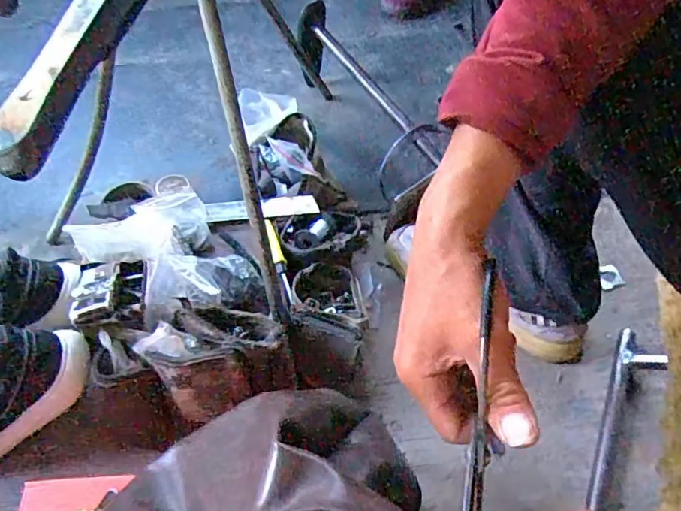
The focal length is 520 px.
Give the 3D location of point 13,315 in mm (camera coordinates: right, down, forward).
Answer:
(-352, 65, 542)

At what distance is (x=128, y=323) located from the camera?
52.9 cm

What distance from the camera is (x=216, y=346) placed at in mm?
525

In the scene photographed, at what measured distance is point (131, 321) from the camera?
53.0 cm

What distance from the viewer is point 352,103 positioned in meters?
0.901

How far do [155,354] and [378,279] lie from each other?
30.9 centimetres

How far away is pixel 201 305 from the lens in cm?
55.1

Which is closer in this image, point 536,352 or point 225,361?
point 225,361

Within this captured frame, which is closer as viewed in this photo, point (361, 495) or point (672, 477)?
point (361, 495)

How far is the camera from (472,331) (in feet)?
0.934

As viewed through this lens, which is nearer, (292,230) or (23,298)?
(23,298)

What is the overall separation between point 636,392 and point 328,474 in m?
0.455

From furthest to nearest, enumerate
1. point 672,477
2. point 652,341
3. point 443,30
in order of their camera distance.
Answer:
point 443,30, point 652,341, point 672,477

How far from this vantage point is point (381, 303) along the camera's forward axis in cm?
69.1

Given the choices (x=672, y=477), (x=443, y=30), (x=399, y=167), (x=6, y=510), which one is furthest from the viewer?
(x=443, y=30)

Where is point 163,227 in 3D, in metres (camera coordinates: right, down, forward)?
(-0.212, -0.034, 0.612)

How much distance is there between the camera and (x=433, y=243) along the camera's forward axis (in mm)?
321

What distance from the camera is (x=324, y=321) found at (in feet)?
1.912

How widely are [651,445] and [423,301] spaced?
437mm

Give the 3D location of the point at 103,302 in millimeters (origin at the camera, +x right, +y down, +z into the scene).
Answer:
(-246, 49, 527)

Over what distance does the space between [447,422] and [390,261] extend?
0.413 meters

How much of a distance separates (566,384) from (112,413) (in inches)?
19.77

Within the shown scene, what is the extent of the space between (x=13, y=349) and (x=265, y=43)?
663mm
